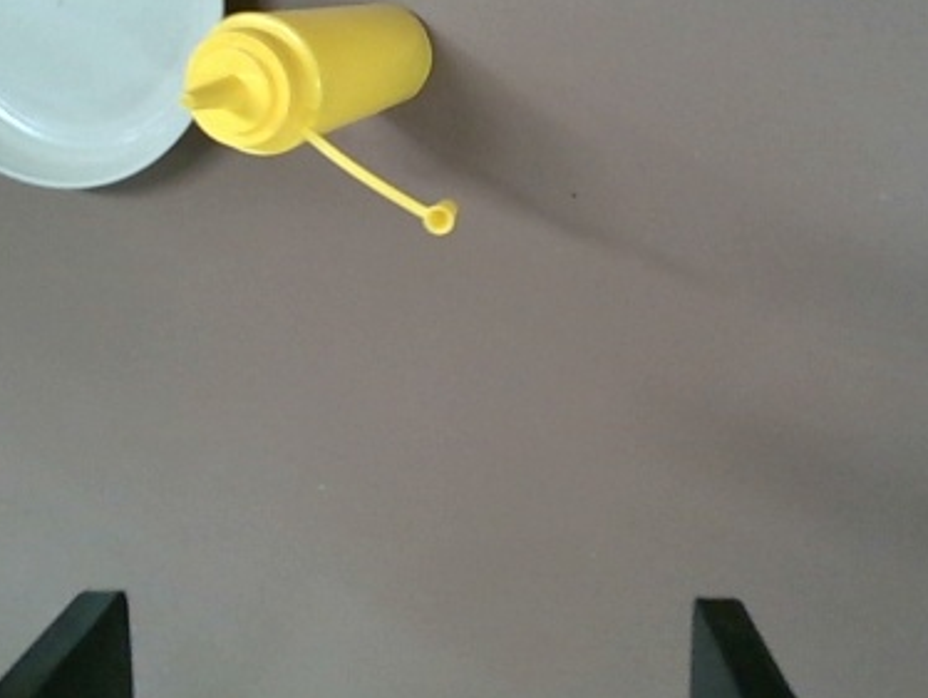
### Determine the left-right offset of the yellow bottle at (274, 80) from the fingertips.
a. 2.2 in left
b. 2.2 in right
a

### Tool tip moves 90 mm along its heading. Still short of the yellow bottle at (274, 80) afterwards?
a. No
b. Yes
b

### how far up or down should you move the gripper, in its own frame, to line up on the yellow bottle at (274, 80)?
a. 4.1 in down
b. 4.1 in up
b

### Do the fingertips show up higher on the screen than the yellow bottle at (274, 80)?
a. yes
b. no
b

